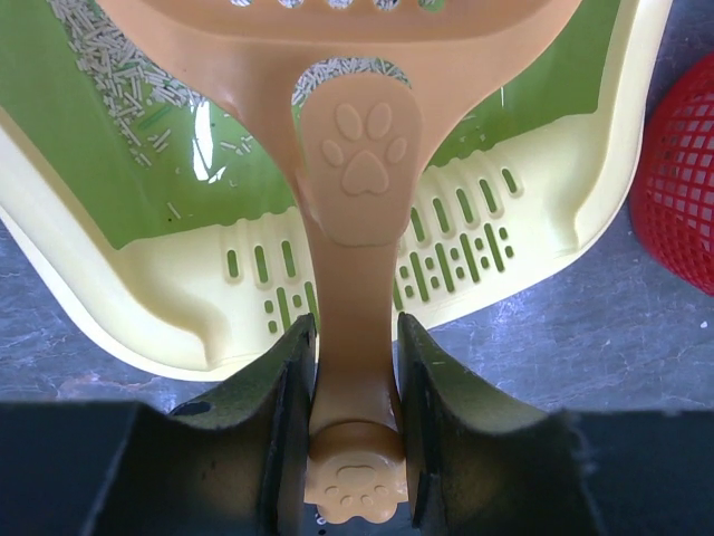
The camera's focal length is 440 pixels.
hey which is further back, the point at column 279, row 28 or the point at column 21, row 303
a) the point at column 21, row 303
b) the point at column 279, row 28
a
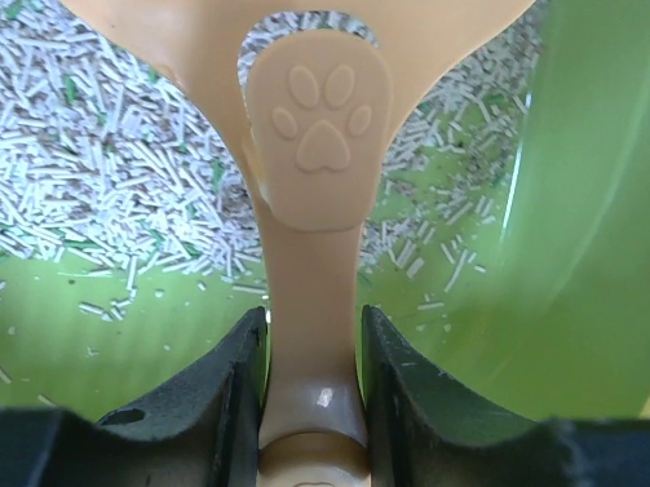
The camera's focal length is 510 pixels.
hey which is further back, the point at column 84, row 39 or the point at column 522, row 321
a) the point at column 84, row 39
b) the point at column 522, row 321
b
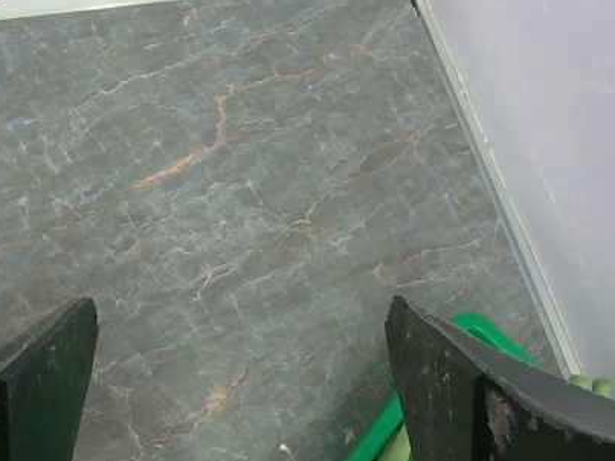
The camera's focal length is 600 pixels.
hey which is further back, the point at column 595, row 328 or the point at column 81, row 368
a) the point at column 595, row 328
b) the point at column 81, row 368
a
